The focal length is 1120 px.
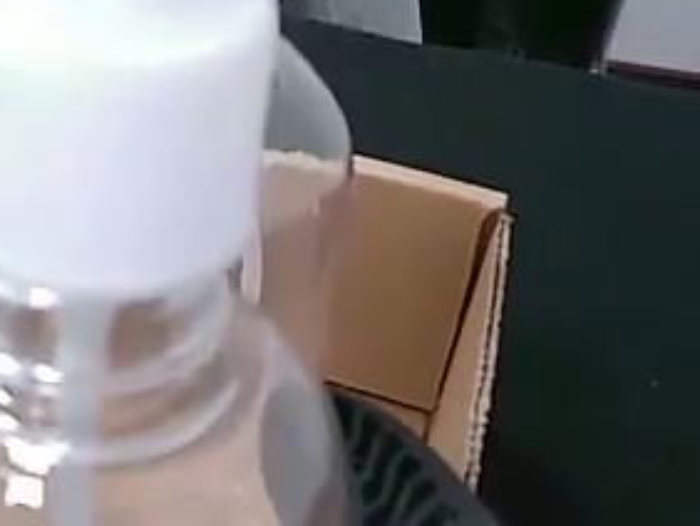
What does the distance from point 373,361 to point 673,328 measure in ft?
0.201

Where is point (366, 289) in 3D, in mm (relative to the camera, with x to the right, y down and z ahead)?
(3, 5, 206)

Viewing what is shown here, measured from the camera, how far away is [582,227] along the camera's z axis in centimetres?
25.3

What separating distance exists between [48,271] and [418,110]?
0.681 ft

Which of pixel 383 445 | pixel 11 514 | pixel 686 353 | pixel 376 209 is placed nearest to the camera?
pixel 11 514

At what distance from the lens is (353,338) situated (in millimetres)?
213

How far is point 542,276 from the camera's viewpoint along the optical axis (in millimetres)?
240

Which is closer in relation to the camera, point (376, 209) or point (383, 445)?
point (383, 445)

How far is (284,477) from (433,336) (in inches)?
4.28

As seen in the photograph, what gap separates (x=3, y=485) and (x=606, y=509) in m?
0.130

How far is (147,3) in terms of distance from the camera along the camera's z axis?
0.071 metres

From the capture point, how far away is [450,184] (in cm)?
19.2

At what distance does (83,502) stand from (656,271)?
0.570ft

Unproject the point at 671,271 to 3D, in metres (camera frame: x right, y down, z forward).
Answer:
(0.065, 0.002, 0.246)

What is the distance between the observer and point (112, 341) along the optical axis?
0.291ft

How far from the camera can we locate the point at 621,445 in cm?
21.1

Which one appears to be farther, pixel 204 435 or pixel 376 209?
pixel 376 209

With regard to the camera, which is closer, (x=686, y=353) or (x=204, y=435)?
(x=204, y=435)

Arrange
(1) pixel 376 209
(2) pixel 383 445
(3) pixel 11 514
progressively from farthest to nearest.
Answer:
(1) pixel 376 209 → (2) pixel 383 445 → (3) pixel 11 514

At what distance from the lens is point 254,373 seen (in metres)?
0.101

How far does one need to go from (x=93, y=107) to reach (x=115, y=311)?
2.0 cm

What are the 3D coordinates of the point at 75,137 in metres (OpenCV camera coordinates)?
(-0.018, -0.008, 0.074)

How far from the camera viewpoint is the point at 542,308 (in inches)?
9.20
